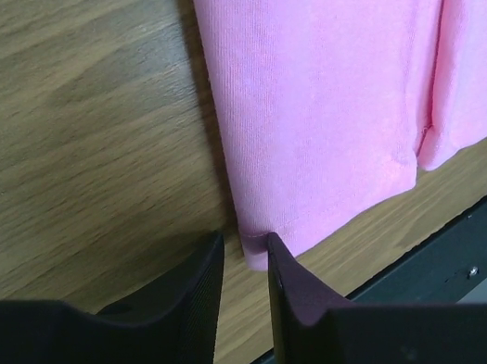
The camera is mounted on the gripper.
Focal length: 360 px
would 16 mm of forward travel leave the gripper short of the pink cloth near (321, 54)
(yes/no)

yes

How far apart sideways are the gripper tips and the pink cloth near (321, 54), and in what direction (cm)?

right 2.8 cm

